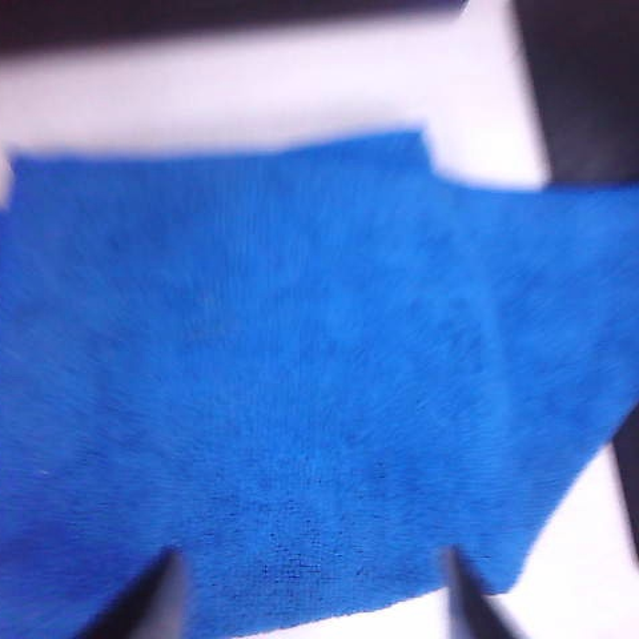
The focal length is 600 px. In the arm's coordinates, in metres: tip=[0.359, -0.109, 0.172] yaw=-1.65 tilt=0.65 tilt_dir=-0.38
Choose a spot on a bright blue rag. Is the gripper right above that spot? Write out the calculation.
Bright blue rag: at (317, 366)
Spot straight below the gripper: (275, 446)
Error right in the image ≈ 0.014 m
Error up in the image ≈ 0.028 m
Image right, in the arm's axes = (cos(yaw), sin(yaw)) = (cos(-1.65), sin(-1.65)) = (-0.079, -0.997)
Image up, in the arm's axes = (-sin(yaw), cos(yaw)) = (0.997, -0.079)
Move = error right × image right + error up × image up = 0.014 × (-0.079, -0.997) + 0.028 × (0.997, -0.079) = (0.027, -0.016) m
Target = tip + move = (0.359, -0.109) + (0.027, -0.016) = (0.386, -0.125) m
Distance to move = √(0.027² + (-0.016)²) = 0.031 m
Lined up (within 0.02 m)? 0.031 ≥ 0.02, so no
